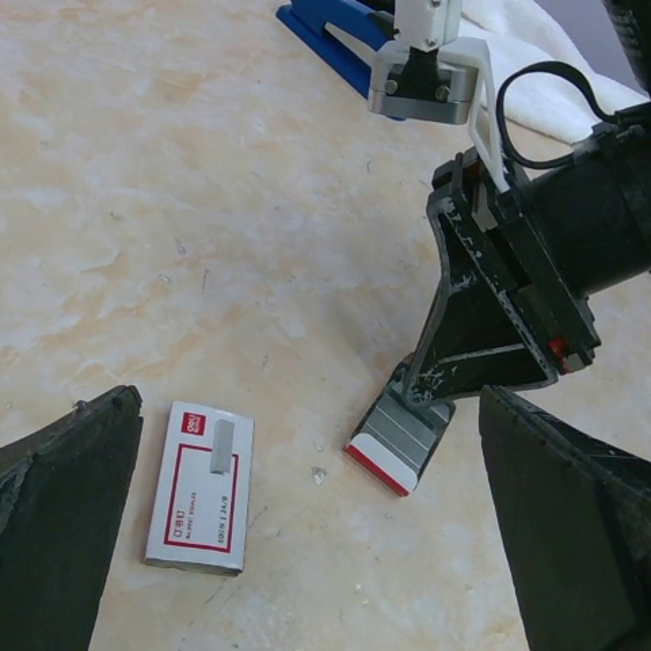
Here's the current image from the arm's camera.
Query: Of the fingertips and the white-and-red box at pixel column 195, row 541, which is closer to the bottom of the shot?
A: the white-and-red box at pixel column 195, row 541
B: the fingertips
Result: A: the white-and-red box at pixel column 195, row 541
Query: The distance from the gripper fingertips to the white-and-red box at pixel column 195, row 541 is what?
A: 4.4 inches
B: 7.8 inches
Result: A: 4.4 inches
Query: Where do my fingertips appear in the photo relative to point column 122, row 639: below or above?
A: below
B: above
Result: B: above
